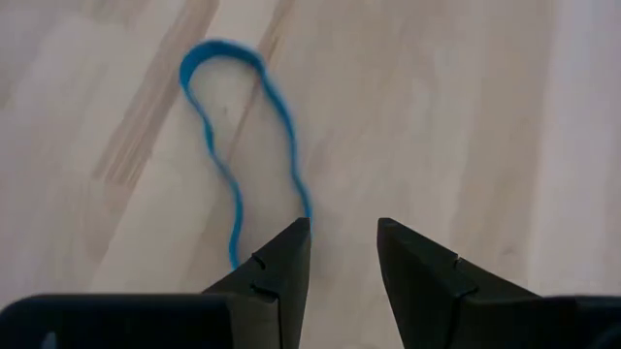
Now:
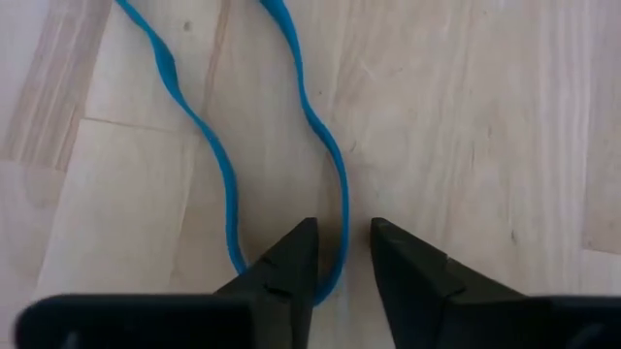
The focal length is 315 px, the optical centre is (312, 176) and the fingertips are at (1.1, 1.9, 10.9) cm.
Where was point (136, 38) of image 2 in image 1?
[192, 115]
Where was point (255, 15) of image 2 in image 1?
[268, 110]
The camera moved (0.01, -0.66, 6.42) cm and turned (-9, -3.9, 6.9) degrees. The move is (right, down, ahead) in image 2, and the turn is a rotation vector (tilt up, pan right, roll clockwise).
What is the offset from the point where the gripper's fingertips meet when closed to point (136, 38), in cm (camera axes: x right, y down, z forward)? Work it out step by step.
Same point in image 1: (192, 115)
Lens distortion: small
Corrected for the turn = (192, 115) rotated by (9, 3.9, -6.9) degrees = (202, 78)
Parallax in x = 202 - 136 = 66 px
Pixels from centre = 202 - 312 = -110 px
Depth = (focal length * move right - pixels from centre * move ahead) / parallax = (315 * 0.01 - (-110) * 6.42) / 66 = (3.15 - (-706.2)) / 66 = 709.35 / 66 = 10.7 cm
Right of the camera = (x - centre x) * depth / focal length = (136 - 312) * 10.7 / 315 = -6.0 cm
Down from the camera = (y - centre y) * depth / focal length = (38 - 176) * 10.7 / 315 = -4.7 cm
From the fingertips = (right, down, depth) - fingertips = (-6.0, -4.7, 10.7) - (1.1, 1.9, 10.9) = (-7.1, -6.6, -0.2) cm
Would closing now pinch that exact spot? no
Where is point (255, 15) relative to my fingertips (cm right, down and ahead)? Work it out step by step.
Same point in image 1: (268, 110)
Lens distortion: small
Corrected for the turn = (268, 110) rotated by (9, 3.9, -6.9) degrees = (277, 62)
Parallax in y = 62 - 15 = 47 px
Pixels from centre = 62 - 176 = -114 px
Depth = (focal length * move down - pixels from centre * move ahead) / parallax = (315 * (-0.66) - (-114) * 6.42) / 47 = (-207.9 - (-731.88)) / 47 = 523.98 / 47 = 11.1 cm
Right of the camera = (x - centre x) * depth / focal length = (255 - 312) * 11.1 / 315 = -2.0 cm
Down from the camera = (y - centre y) * depth / focal length = (15 - 176) * 11.1 / 315 = -5.7 cm
From the fingertips = (right, down, depth) - fingertips = (-2.0, -5.7, 11.1) - (1.1, 1.9, 10.9) = (-3.1, -7.6, 0.2) cm
Would closing now pinch that exact spot? no
